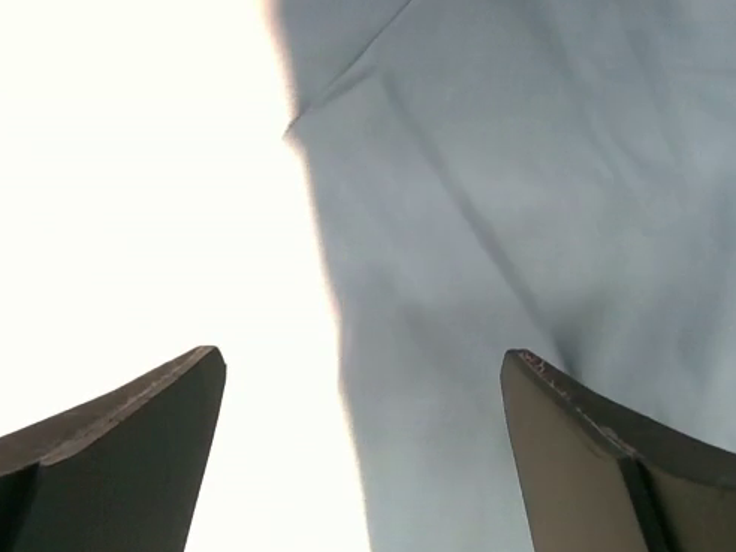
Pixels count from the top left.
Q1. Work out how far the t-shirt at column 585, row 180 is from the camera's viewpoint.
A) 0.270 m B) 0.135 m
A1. A

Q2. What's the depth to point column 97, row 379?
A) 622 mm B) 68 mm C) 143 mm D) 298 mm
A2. D

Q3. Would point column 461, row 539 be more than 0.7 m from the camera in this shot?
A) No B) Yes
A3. A

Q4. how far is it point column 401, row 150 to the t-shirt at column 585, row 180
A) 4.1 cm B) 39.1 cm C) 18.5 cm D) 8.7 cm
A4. D

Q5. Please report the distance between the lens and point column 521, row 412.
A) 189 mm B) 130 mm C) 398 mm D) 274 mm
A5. B

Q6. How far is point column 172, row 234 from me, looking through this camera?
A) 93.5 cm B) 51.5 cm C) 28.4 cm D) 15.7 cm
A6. C

